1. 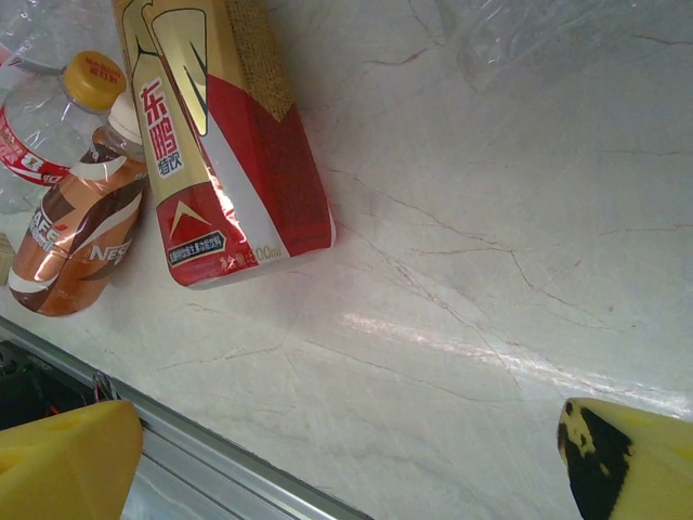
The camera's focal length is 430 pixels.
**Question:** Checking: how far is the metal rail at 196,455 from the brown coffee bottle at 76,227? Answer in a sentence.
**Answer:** That's roughly 185 mm.

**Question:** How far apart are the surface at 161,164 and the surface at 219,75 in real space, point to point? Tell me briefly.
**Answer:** approx 42 mm

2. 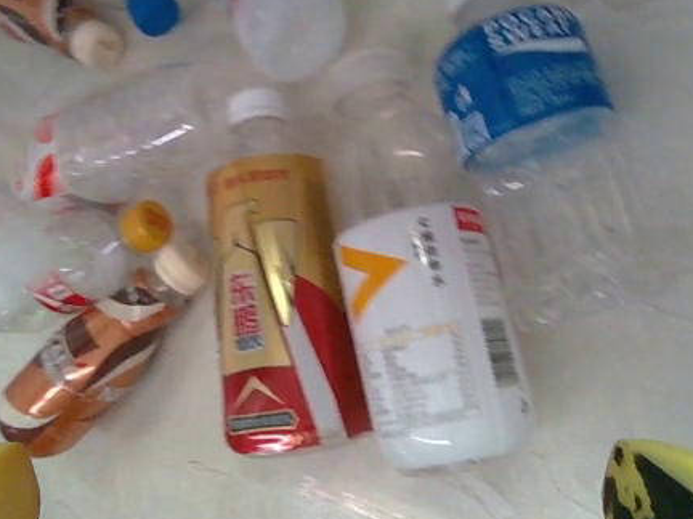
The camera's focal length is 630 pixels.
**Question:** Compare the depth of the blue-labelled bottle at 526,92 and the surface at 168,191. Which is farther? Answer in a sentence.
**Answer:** The more distant is the surface at 168,191.

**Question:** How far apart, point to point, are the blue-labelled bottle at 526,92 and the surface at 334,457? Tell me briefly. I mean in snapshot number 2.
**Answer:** Somewhere around 211 mm.

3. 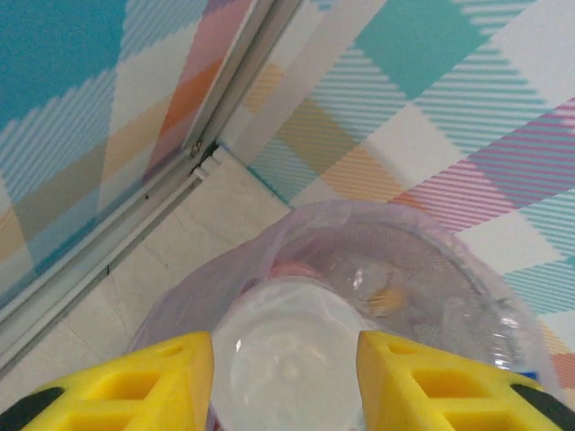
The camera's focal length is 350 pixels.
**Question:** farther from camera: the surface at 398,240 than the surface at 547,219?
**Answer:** no

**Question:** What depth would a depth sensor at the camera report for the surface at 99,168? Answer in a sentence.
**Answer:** It's roughly 326 mm from the lens.

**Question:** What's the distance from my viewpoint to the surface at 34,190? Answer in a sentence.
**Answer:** It's about 253 mm away.

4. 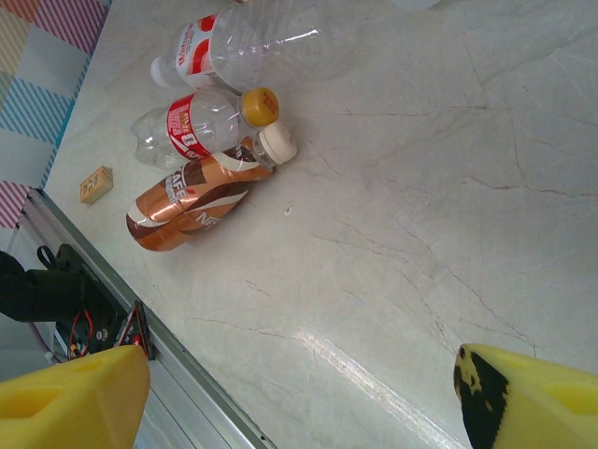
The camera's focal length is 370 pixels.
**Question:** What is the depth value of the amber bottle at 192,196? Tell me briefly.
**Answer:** 305 mm, roughly.

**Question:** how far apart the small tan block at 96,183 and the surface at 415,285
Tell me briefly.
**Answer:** Somewhere around 433 mm.

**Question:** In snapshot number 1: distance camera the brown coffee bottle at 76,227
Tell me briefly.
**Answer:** 261 mm or so.

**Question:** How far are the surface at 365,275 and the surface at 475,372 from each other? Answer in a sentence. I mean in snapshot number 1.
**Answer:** It comes to 67 mm.

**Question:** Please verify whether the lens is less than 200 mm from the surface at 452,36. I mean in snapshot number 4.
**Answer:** no

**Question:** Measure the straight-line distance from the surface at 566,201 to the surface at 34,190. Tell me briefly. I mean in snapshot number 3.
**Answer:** Roughly 488 mm in a straight line.

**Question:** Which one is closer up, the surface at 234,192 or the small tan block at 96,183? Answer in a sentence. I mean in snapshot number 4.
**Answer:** Pretty sure it's the surface at 234,192.

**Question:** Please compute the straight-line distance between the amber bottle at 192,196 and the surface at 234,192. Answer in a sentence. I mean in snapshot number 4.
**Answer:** It's about 36 mm.

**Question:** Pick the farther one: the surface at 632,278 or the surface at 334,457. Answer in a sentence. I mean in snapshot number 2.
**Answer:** The surface at 334,457 is further away.

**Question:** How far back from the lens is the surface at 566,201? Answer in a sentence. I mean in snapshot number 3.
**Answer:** I'd estimate 363 mm.

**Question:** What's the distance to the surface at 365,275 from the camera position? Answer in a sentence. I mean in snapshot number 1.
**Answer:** It's 208 mm away.

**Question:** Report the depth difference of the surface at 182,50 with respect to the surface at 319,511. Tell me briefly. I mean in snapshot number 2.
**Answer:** Roughly 69 mm farther from the camera.

